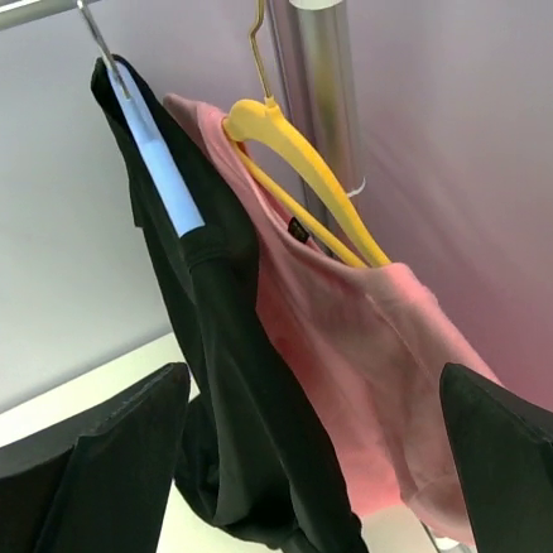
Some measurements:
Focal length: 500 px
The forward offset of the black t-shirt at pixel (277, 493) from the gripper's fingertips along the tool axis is 36 mm.
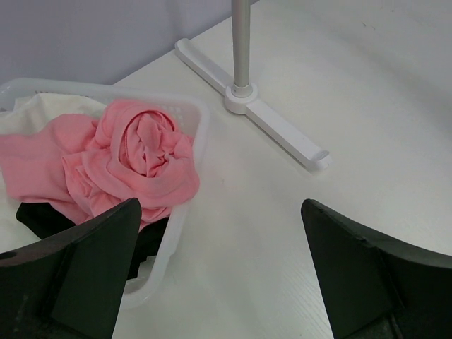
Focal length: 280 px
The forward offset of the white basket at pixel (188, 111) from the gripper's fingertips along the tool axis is 220 mm.
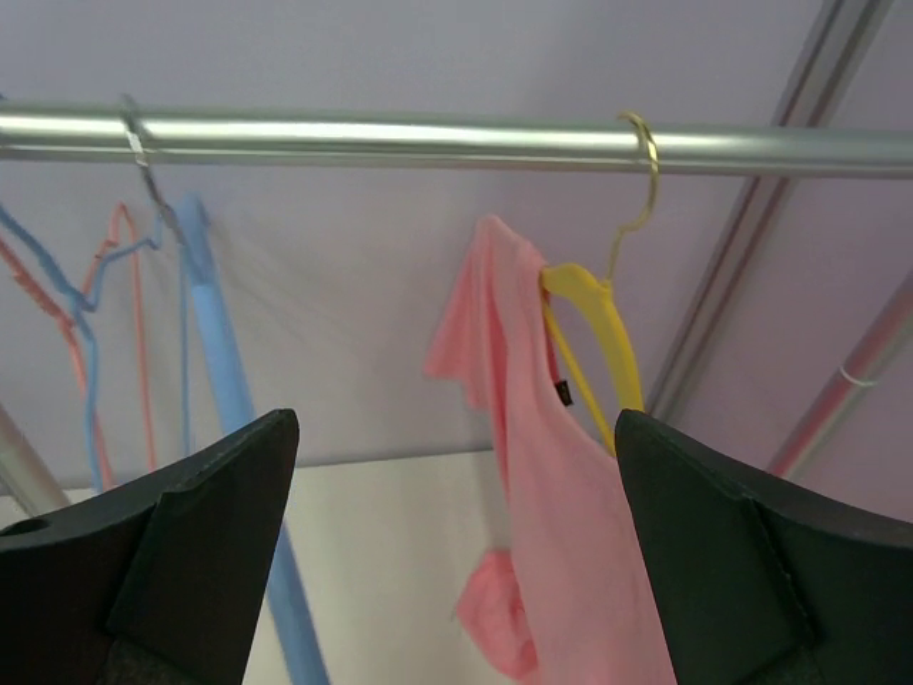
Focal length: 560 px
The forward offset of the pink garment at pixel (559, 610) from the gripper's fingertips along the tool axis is 28 mm.
